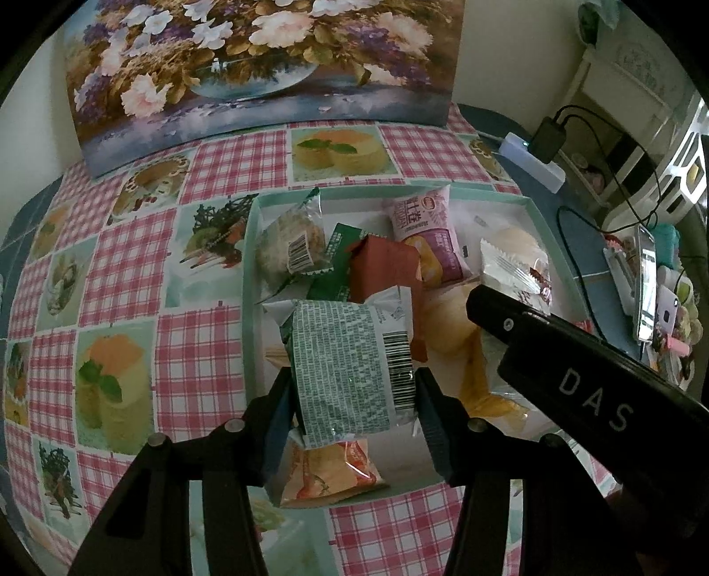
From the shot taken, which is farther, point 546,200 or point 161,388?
point 546,200

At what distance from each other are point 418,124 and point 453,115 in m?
0.095

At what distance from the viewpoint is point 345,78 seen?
264 mm

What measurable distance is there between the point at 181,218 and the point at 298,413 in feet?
0.789

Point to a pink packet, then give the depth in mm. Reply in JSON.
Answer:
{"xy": [426, 235], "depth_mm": 187}

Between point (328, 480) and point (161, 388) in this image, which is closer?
point (328, 480)

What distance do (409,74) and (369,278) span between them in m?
0.325

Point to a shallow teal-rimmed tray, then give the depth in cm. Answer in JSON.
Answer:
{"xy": [249, 284], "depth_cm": 18.3}

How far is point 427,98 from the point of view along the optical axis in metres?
0.297

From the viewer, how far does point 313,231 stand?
0.591 feet

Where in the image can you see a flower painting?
[262,58]

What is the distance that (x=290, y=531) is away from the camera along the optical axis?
0.134 metres

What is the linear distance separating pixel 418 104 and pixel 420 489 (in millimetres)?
436

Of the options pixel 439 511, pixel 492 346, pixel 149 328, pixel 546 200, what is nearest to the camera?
pixel 492 346

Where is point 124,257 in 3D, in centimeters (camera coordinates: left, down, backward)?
(23.9, -4.9, -20.7)

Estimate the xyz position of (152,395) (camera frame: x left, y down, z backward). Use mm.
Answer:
(157, 72, -162)

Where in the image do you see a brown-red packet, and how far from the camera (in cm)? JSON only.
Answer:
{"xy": [381, 270], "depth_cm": 15.6}

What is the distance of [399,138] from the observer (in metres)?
0.307

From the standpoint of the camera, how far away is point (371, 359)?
107mm

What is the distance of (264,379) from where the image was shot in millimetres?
175

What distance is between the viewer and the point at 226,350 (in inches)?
7.23

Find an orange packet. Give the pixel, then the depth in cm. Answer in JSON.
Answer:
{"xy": [328, 465], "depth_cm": 12.5}

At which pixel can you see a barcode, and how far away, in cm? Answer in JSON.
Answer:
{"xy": [399, 371], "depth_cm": 10.7}
